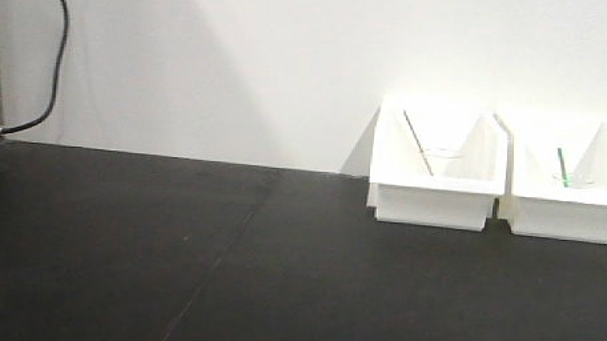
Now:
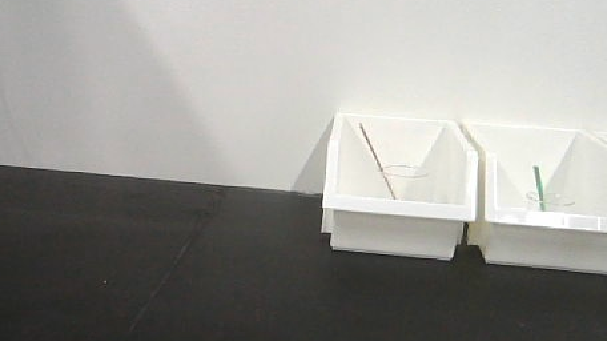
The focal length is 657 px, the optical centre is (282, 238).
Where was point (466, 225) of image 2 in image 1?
[497, 201]
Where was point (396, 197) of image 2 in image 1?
[434, 174]
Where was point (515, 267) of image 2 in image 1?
[540, 237]
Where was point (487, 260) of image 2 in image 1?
[515, 231]
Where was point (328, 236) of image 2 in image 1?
[373, 209]
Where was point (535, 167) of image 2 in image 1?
[559, 149]
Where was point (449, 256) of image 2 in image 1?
[480, 227]
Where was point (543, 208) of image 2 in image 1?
[566, 185]
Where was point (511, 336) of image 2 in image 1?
[531, 288]
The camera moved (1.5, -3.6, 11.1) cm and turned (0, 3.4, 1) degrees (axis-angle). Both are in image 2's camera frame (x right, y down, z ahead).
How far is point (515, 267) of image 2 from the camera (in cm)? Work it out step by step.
Match in image 1: (540, 237)
Lens distortion: small
Corrected for the turn = (540, 237) rotated by (0, -3.4, -1) degrees = (496, 233)
Disparity in y = 233 - 267 = -34 px
Pixels from centre = 233 - 238 = -5 px
Depth = (focal length * move down - pixels from centre * move ahead) / disparity = (657 * (-3.6) - (-5) * 11.1) / (-34) = (-2365.2 - (-55.5)) / (-34) = -2309.7 / (-34) = 67.9 cm
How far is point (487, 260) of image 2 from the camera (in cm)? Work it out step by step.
Match in image 1: (515, 231)
Lens distortion: small
Corrected for the turn = (515, 231) rotated by (0, -3.4, -1) degrees = (472, 227)
Disparity in y = 227 - 260 = -33 px
Pixels from centre = 227 - 238 = -11 px
Depth = (focal length * move down - pixels from centre * move ahead) / disparity = (657 * (-3.6) - (-11) * 11.1) / (-33) = (-2365.2 - (-122.1)) / (-33) = -2243.1 / (-33) = 68.0 cm
